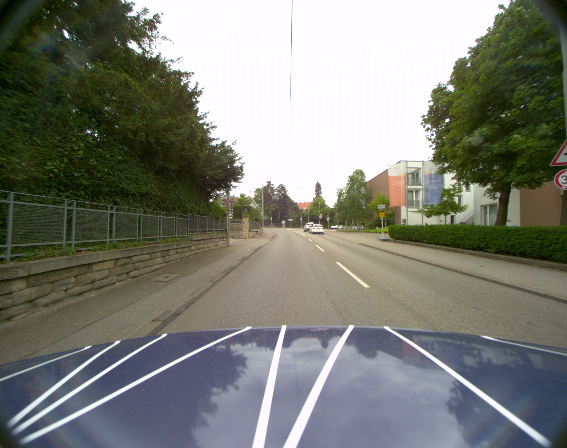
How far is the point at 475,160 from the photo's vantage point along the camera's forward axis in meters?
8.65

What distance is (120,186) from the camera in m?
4.77

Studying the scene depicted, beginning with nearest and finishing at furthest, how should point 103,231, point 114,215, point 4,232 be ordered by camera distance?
point 4,232, point 103,231, point 114,215

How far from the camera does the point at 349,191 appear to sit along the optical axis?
119 feet

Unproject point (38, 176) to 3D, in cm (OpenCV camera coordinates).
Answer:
(-405, -81, 327)

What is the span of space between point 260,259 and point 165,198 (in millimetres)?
4791

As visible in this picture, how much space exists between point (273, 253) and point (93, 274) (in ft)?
25.8

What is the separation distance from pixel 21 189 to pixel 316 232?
27.1m

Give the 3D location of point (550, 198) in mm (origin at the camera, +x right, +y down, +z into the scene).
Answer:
(20681, -2172, 15491)

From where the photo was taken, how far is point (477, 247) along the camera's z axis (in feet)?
30.3

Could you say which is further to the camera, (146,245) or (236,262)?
(236,262)

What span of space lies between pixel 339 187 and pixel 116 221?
36.9 metres

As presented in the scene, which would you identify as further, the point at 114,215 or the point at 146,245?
the point at 146,245

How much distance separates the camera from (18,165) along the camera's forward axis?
302 centimetres

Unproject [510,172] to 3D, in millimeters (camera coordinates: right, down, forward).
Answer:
(10072, -2415, 8898)

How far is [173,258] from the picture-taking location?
22.6 ft

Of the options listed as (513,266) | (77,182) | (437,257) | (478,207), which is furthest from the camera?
(478,207)

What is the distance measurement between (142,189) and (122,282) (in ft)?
8.19

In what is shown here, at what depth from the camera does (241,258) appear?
916cm

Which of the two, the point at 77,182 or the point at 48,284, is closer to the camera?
the point at 48,284

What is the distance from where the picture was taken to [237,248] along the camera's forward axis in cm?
1249

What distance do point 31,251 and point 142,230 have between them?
8.26ft

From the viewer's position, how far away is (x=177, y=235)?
7.33 metres
